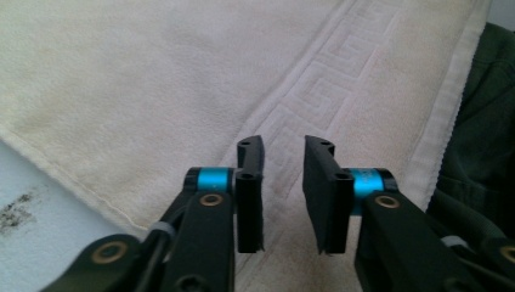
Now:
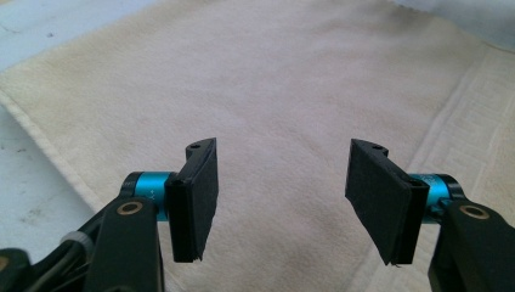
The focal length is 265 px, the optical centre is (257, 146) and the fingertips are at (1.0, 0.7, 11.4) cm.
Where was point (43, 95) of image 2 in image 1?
out of view
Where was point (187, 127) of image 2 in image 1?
[87, 50]
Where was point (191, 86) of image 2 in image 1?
[94, 15]
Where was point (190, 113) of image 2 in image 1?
[91, 38]
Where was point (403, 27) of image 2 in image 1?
out of view
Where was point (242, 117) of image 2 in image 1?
[144, 34]
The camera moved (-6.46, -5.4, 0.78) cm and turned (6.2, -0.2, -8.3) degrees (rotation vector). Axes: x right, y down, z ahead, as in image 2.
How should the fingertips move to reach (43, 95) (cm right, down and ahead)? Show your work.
In image 1: out of view, so can't triangulate
Depth ≈ 21.2 cm
Right of the camera ≈ -17.4 cm
Down from the camera ≈ -4.1 cm
From the fingertips = (right, down, depth) - fingertips = (-17.4, -4.1, 21.2) - (1.0, 0.7, 11.4) = (-18.4, -4.8, 9.8) cm
Would the fingertips close on that exact spot? no
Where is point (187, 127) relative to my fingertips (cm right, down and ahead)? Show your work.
In image 1: (87, 50)
Lens distortion: small
With the camera's turn undone = (87, 50) rotated by (-6.2, 0.2, 8.3) degrees = (108, 59)
Parallax in x = 108 - 187 = -79 px
Pixels from centre = 108 - 257 = -149 px
Depth = (focal length × move right - pixels from centre × move ahead) / parallax = (265 × (-6.46) - (-149) × 0.78) / (-79) = (-1711.9 - (-116.22)) / (-79) = -1595.68 / (-79) = 20.2 cm
Right of the camera = (x - centre x) × depth / focal length = (187 - 257) × 20.2 / 265 = -5.3 cm
Down from the camera = (y - centre y) × depth / focal length = (127 - 146) × 20.2 / 265 = -1.4 cm
From the fingertips = (right, down, depth) - fingertips = (-5.3, -1.4, 20.2) - (1.0, 0.7, 11.4) = (-6.3, -2.1, 8.8) cm
Would the fingertips close on that exact spot? no
